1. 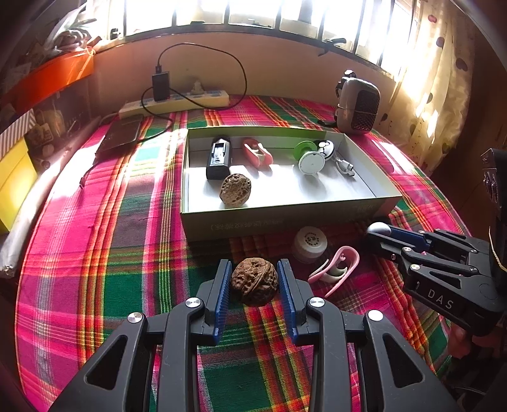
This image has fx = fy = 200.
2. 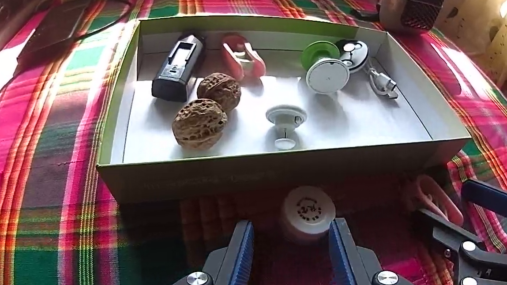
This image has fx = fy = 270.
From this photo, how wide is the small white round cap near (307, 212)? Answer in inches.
About 1.1 inches.
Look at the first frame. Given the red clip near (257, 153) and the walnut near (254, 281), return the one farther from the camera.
The red clip.
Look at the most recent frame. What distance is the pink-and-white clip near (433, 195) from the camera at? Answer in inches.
About 6.4 inches.
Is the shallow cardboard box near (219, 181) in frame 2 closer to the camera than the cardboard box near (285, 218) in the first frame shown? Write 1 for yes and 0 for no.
1
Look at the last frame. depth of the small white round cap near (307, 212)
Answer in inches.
About 5.1 inches.
